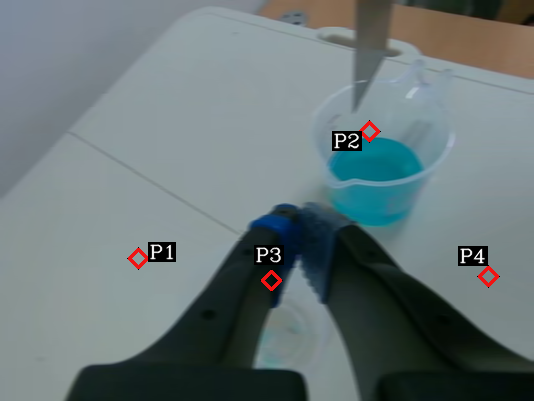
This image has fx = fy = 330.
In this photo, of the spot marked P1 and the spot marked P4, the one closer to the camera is the spot marked P4.
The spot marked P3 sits 4.0 inches from the camera.
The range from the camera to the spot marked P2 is 11.5 inches.
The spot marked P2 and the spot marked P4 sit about 5.9 inches from each other.
